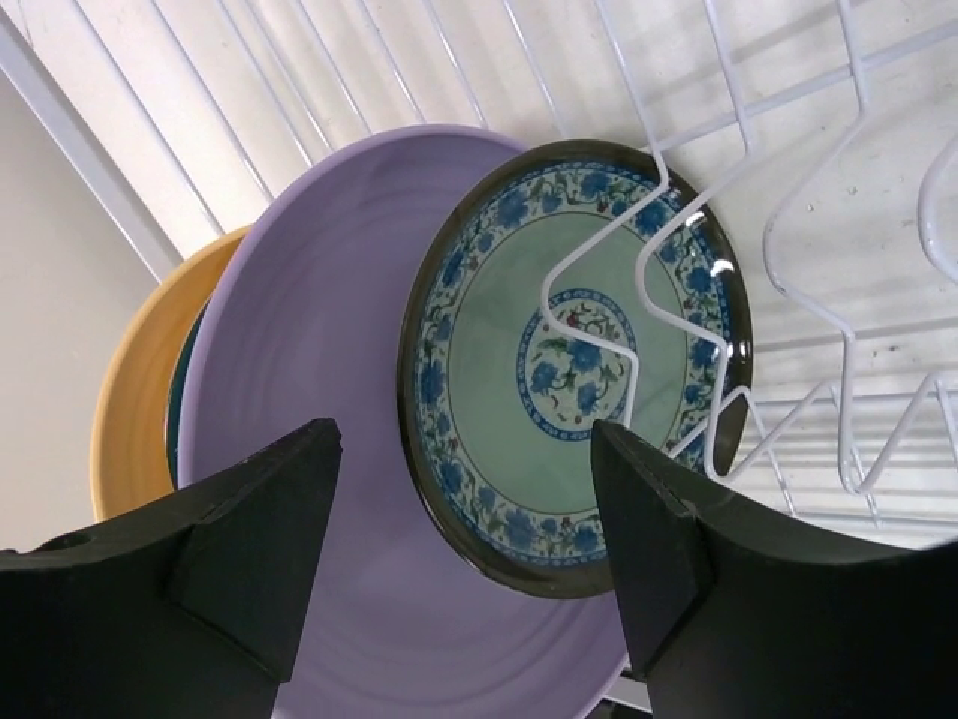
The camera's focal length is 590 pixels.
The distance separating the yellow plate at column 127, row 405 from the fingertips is 12.6 cm.
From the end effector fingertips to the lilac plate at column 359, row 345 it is 4.0 cm.
